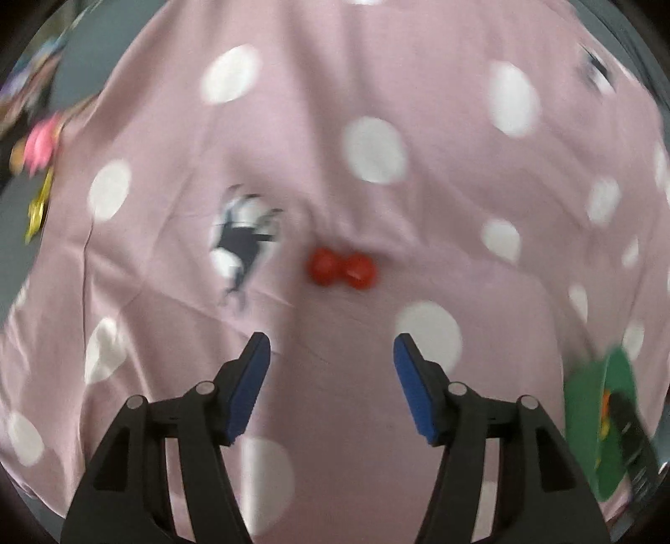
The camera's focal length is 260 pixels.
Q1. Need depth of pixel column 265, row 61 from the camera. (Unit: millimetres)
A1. 173

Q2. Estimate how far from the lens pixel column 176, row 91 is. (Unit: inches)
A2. 7.4

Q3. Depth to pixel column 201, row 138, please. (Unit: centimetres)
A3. 20.7

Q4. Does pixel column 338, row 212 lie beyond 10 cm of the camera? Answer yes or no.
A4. yes

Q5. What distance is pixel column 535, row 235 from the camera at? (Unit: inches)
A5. 10.3

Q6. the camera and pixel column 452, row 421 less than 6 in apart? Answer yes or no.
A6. yes

